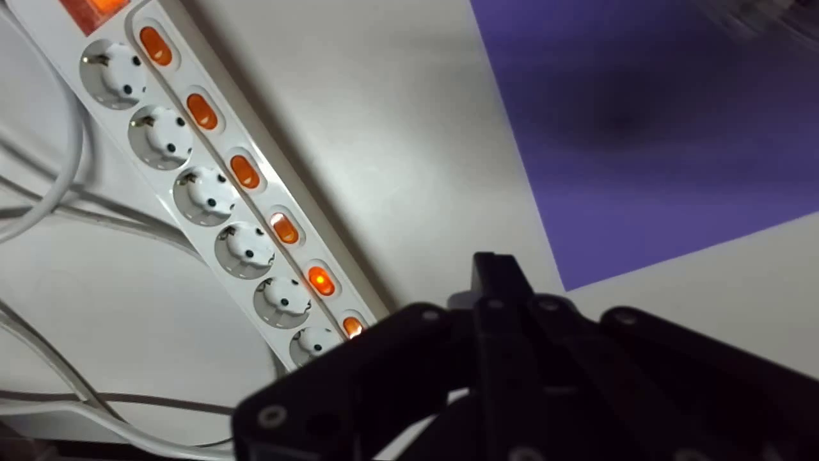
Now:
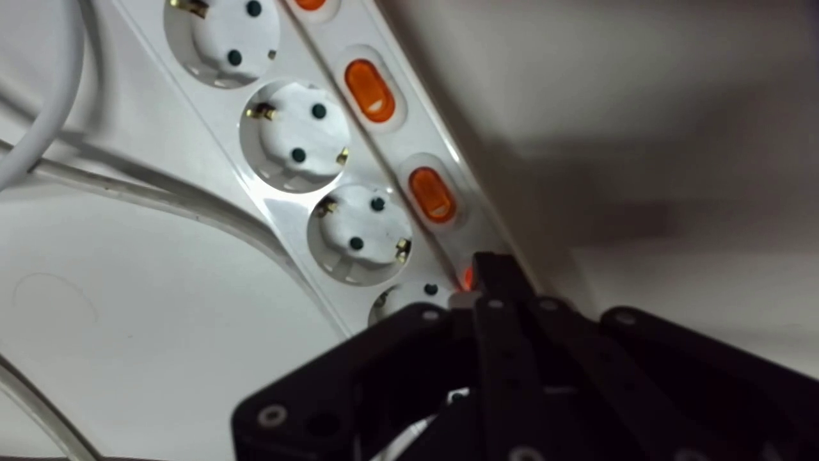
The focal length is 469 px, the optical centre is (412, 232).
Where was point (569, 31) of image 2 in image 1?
[371, 130]
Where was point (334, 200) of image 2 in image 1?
[234, 228]
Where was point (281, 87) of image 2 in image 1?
[198, 167]
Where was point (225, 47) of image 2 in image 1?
[165, 141]
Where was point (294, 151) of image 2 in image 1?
[209, 200]
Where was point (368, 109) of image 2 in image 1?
[244, 182]
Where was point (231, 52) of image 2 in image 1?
[169, 145]
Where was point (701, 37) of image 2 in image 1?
[445, 134]
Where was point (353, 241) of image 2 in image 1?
[247, 252]
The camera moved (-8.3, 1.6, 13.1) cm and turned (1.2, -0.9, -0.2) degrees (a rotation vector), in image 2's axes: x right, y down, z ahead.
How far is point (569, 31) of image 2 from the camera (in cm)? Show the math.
In image 1: (371, 130)
Lens distortion: small
Without the rotation = (371, 130) rotated by (-1.2, 0.9, 0.2) degrees = (379, 140)
Disparity in x = 379 − 569 = -190 px
Pixels from centre = 379 − 412 = -33 px
Depth = (focal length × move right − pixels from centre × move ahead) ÷ disparity = (469 × (-8.3) − (-33) × 13.1) ÷ (-190) = (-3892.7 − (-432.3)) ÷ (-190) = -3460.4 ÷ (-190) = 18.2 cm
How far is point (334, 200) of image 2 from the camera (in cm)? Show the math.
In image 1: (234, 228)
Lens distortion: small
Without the rotation = (234, 228) rotated by (-1.2, 0.9, 0.2) degrees = (242, 237)
Disparity in x = 242 − 334 = -92 px
Pixels from centre = 242 − 412 = -170 px
Depth = (focal length × move right − pixels from centre × move ahead) ÷ disparity = (469 × (-8.3) − (-170) × 13.1) ÷ (-92) = (-3892.7 − (-2227)) ÷ (-92) = -1665.7 ÷ (-92) = 18.1 cm
